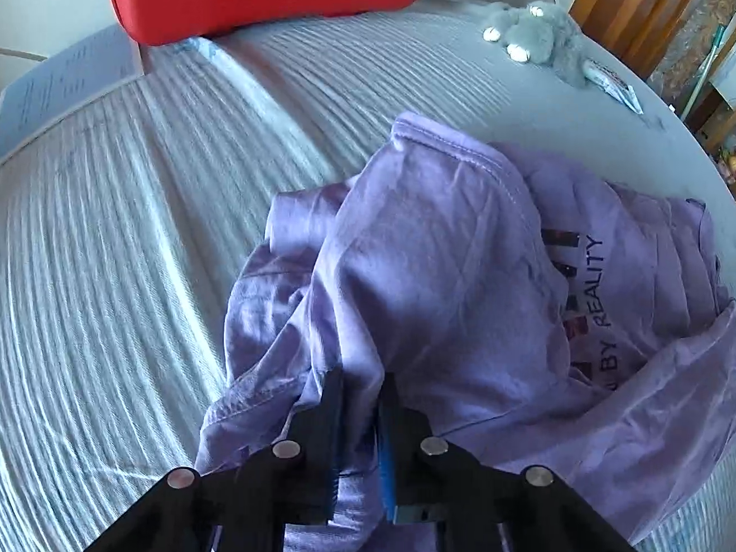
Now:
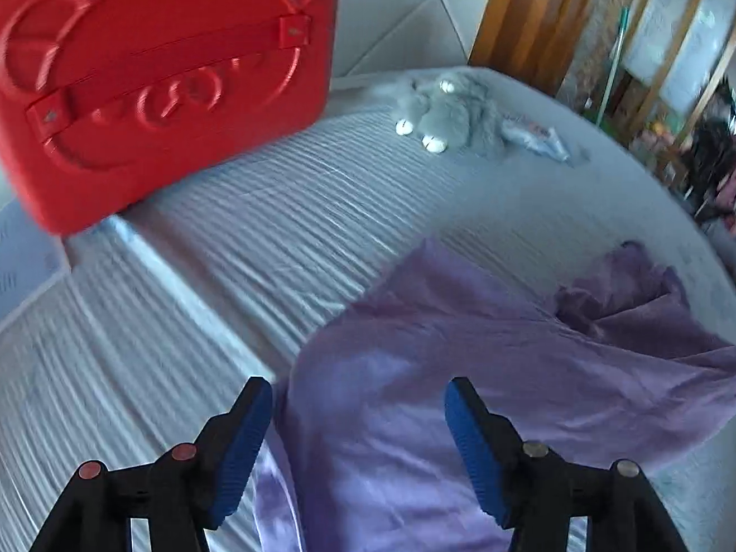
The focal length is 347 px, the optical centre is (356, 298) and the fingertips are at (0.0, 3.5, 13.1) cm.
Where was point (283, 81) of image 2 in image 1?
out of view
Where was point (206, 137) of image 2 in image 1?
out of view
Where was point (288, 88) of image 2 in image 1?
out of view
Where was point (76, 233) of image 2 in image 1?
[160, 46]
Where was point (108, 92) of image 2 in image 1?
out of view
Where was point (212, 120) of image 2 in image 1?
out of view
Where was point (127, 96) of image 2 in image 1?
out of view
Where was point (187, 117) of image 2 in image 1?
out of view
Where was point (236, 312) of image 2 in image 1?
[301, 110]
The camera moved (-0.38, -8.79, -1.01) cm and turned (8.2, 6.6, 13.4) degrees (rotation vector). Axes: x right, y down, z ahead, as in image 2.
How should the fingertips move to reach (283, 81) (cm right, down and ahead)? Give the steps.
Match in image 1: out of view, so can't triangulate
Depth ~ 24.8 cm
Right of the camera ~ -6.2 cm
Down from the camera ~ -18.4 cm
From the fingertips = (right, down, depth) - fingertips = (-6.2, -18.4, 24.8) - (0.0, 3.5, 13.1) = (-6.2, -21.9, 11.7) cm
Would the fingertips close on that exact spot? no
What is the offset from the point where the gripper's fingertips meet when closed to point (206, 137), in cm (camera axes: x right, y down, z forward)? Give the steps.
Match in image 1: out of view, so can't triangulate
Depth ~ 24.2 cm
Right of the camera ~ -12.3 cm
Down from the camera ~ -13.2 cm
From the fingertips = (right, down, depth) - fingertips = (-12.3, -13.2, 24.2) - (0.0, 3.5, 13.1) = (-12.3, -16.7, 11.1) cm
Would the fingertips close on that exact spot? no
